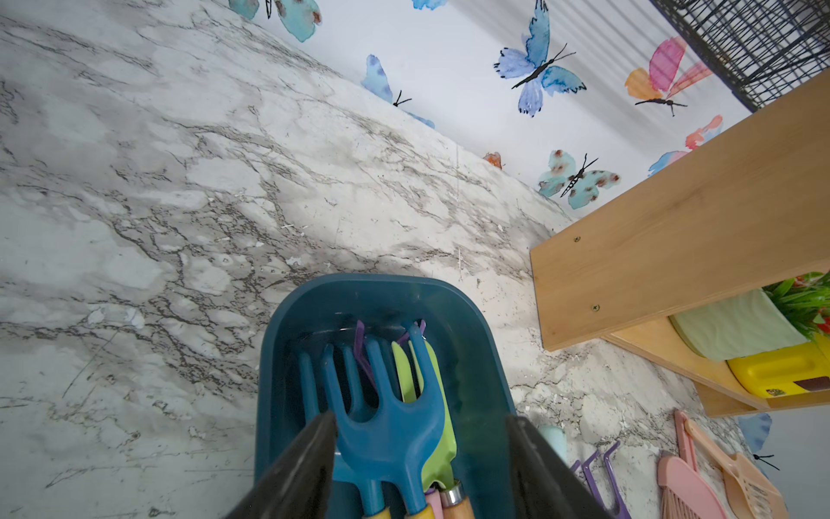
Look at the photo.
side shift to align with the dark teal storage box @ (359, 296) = left 44 millimetres
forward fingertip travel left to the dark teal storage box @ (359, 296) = 120 millimetres
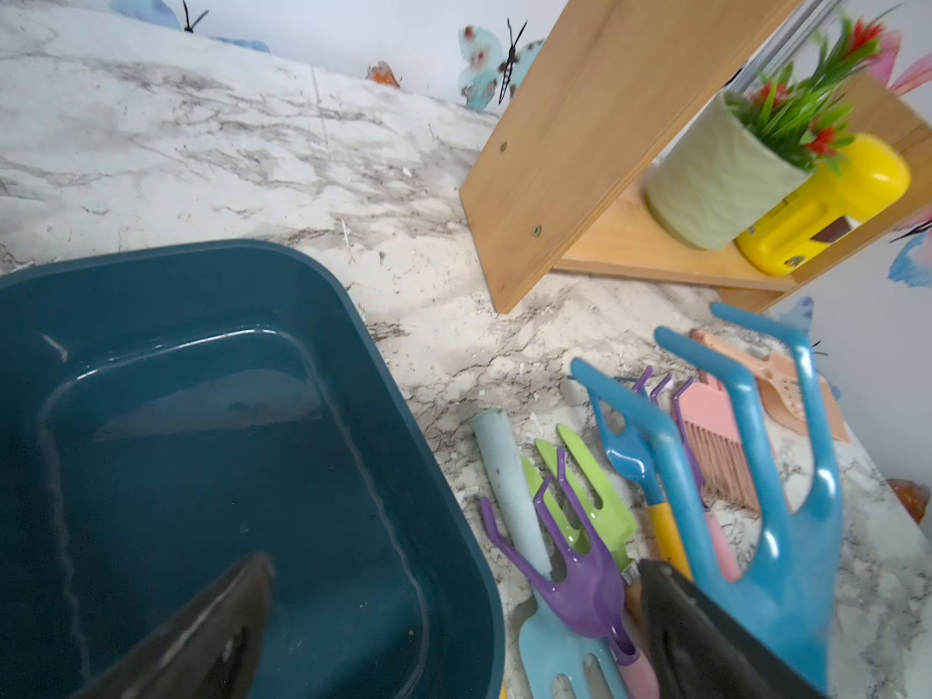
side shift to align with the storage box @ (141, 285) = left 154 millimetres
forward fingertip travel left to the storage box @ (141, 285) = 127 millimetres
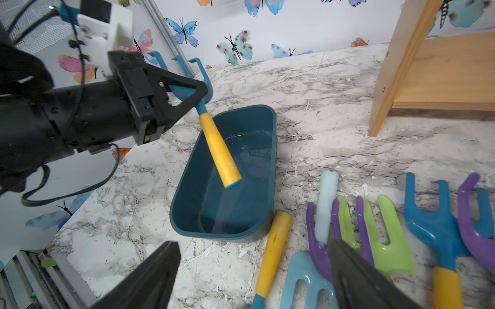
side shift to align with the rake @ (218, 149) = left 43 millimetres
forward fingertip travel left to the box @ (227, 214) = 166 millimetres
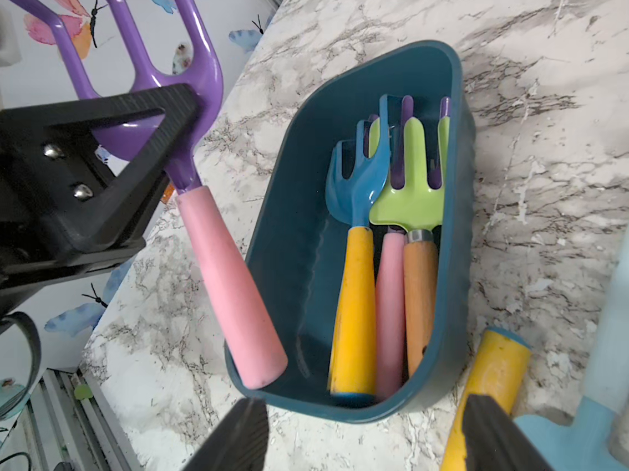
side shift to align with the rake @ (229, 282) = left 56 millimetres
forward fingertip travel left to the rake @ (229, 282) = 72 millimetres
